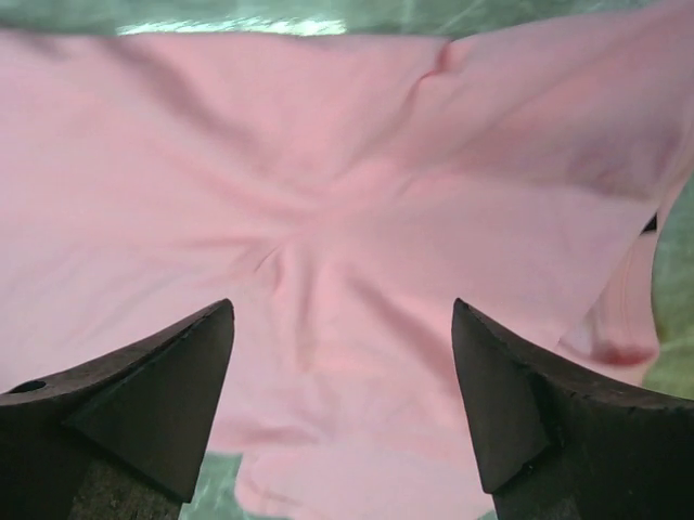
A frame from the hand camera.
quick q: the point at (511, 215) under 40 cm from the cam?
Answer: Yes.
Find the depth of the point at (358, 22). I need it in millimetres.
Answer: 194 mm.
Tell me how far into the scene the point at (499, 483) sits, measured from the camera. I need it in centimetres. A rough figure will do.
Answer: 10 cm.
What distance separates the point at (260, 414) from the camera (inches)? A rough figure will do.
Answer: 13 in.
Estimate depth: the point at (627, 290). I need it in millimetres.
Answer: 231 mm.
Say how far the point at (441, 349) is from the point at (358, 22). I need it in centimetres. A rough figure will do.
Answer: 19 cm.
